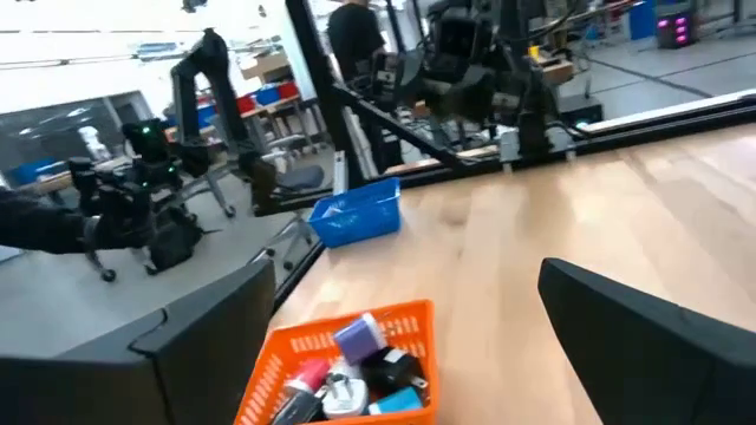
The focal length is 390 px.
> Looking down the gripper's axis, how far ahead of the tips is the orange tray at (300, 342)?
17.9 centimetres
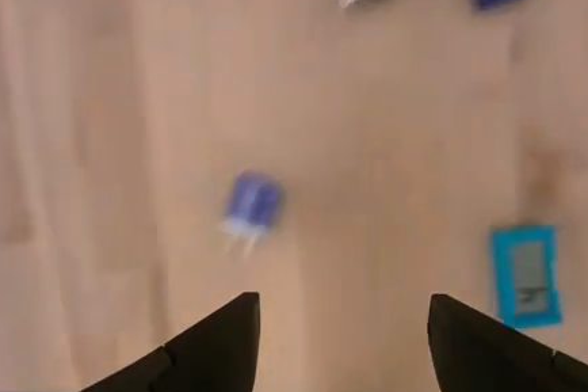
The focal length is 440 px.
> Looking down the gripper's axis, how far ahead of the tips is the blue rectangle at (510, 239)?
16.8 centimetres
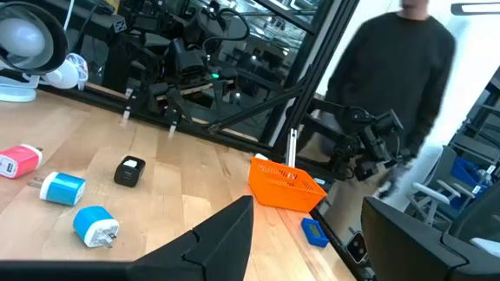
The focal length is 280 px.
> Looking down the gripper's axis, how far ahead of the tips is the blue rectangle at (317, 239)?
33.3 centimetres
